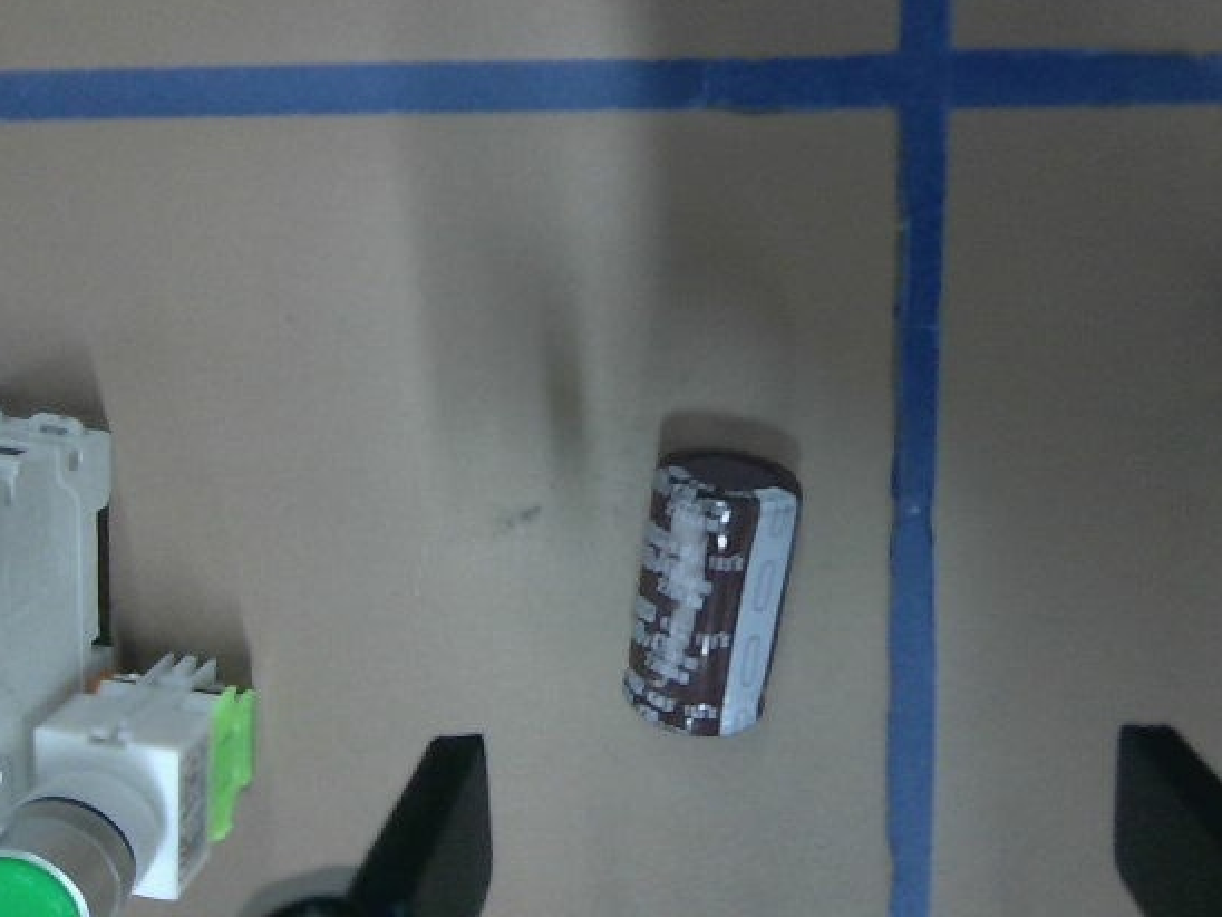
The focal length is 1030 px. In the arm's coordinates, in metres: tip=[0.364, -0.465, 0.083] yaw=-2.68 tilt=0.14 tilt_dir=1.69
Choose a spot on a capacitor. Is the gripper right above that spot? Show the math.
Capacitor: pixel (723, 514)
Where the gripper would land: (785, 617)
Offset right in the image ≈ -0.013 m
Offset up in the image ≈ 0.024 m
Image right, in the arm's axes = (cos(yaw), sin(yaw)) = (cos(-2.68), sin(-2.68)) = (-0.895, -0.445)
Image up, in the arm's axes = (-sin(yaw), cos(yaw)) = (0.445, -0.895)
Move = offset right · image right + offset up · image up = -0.013 · (-0.895, -0.445) + 0.024 · (0.445, -0.895) = (0.022, -0.016) m
Target = tip + move = (0.364, -0.465) + (0.022, -0.016) = (0.386, -0.481) m
Length of the move = √(0.022² + (-0.016)²) = 0.027 m
Lined up (within 0.02 m)? 0.027 ≥ 0.02, so no
